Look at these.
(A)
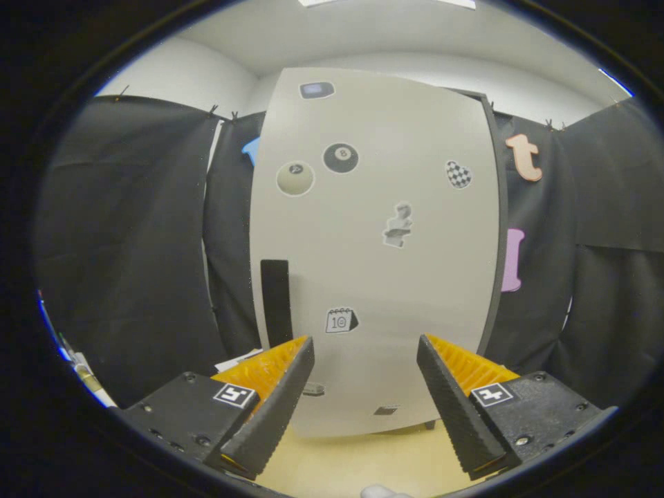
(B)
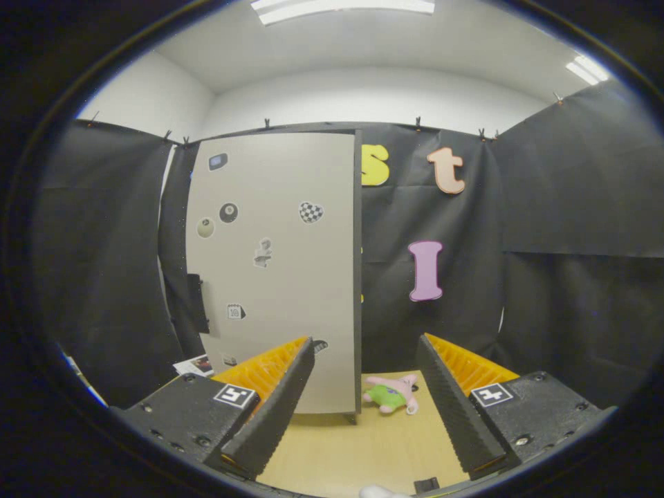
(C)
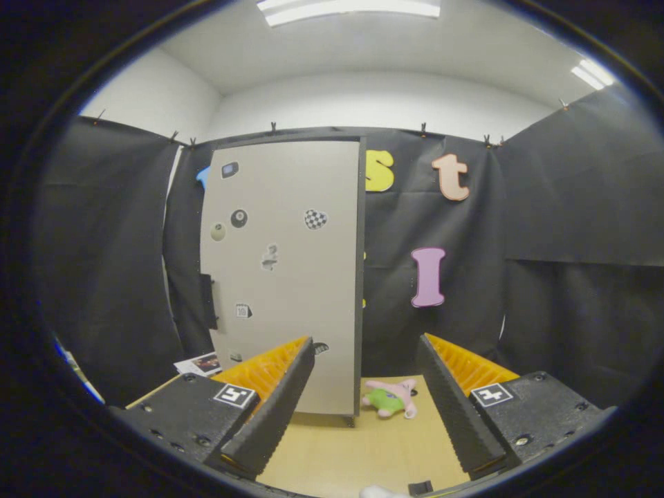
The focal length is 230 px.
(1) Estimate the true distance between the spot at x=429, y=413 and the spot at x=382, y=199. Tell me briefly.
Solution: Looks like 41.0 inches.
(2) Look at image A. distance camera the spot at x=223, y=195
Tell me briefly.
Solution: Close to 38.7 inches.
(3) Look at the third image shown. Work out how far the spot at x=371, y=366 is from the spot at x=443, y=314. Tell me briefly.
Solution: I get 18.0 inches.
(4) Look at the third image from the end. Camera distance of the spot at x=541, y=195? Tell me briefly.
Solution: 25.7 inches.
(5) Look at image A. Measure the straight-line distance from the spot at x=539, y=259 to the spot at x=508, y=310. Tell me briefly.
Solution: Approximately 11.8 inches.
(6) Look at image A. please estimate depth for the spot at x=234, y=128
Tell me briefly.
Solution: Its depth is about 38.9 inches.
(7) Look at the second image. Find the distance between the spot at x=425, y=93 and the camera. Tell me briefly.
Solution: Close to 38.8 inches.
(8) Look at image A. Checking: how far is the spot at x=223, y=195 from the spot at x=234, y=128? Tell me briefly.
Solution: ~17.7 inches
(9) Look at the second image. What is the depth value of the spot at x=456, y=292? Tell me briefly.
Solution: It's 36.4 inches away.
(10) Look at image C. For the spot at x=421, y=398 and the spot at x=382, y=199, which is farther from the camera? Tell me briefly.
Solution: The spot at x=382, y=199, I'd say.
